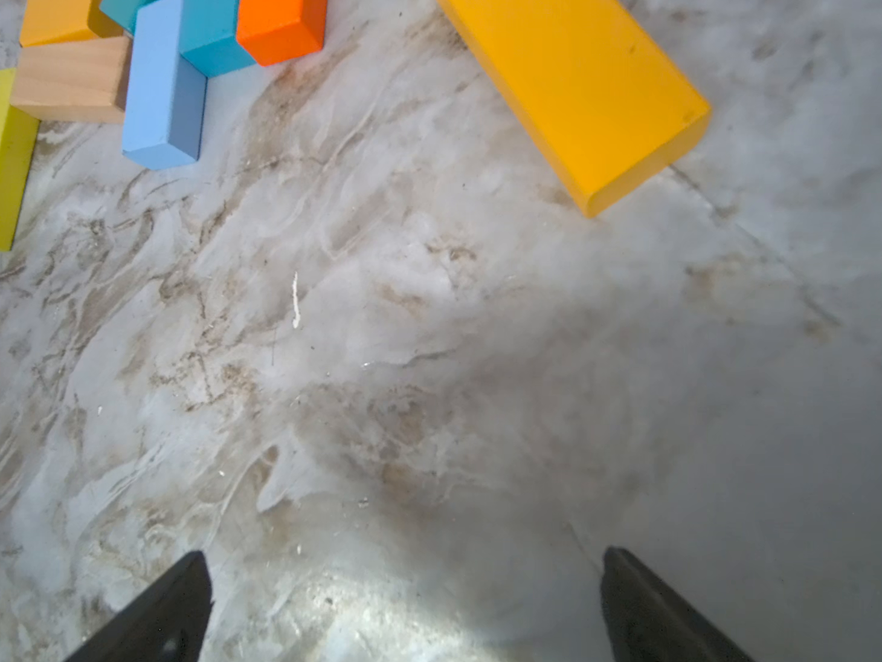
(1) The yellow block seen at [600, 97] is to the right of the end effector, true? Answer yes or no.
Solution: yes
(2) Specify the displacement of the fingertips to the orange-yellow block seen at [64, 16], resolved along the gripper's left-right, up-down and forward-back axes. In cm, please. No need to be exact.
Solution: 17 centimeters to the left, 13 centimeters up, 18 centimeters forward
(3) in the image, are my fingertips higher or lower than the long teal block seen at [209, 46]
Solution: lower
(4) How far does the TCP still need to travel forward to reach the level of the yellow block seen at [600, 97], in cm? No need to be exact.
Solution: 5 centimeters
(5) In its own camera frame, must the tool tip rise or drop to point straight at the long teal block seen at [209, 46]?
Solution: up
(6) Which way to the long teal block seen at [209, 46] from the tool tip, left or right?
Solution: left
